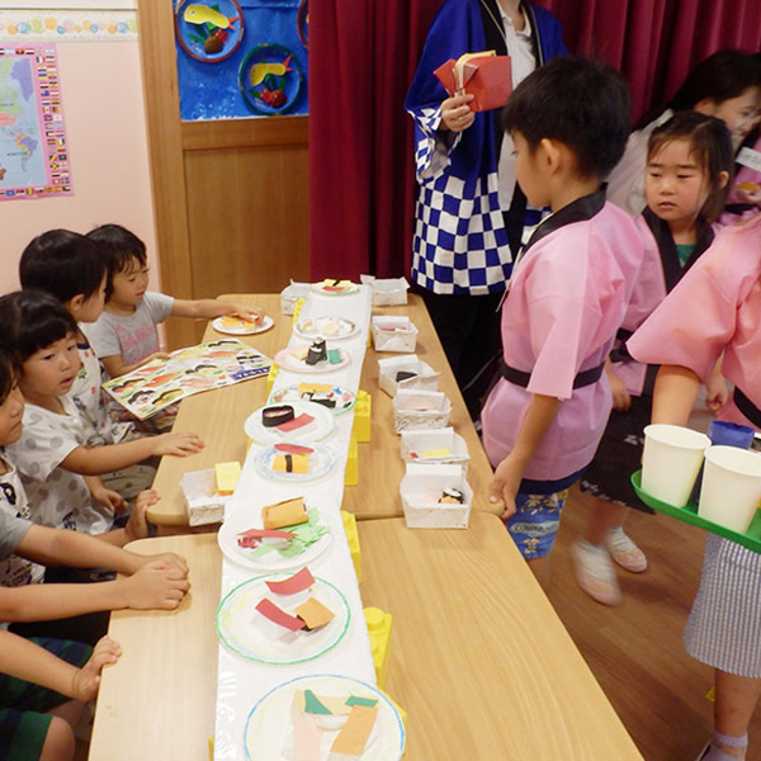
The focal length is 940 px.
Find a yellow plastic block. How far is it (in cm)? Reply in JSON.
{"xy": [379, 641], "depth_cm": 118.0}
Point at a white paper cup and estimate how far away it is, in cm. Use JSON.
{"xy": [733, 486], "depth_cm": 119.2}
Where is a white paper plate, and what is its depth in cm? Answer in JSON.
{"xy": [272, 634], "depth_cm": 115.1}
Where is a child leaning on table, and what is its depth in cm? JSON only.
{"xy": [562, 294], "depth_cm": 155.7}
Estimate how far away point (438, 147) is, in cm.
243.3
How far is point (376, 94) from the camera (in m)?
2.847
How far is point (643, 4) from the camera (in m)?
2.831
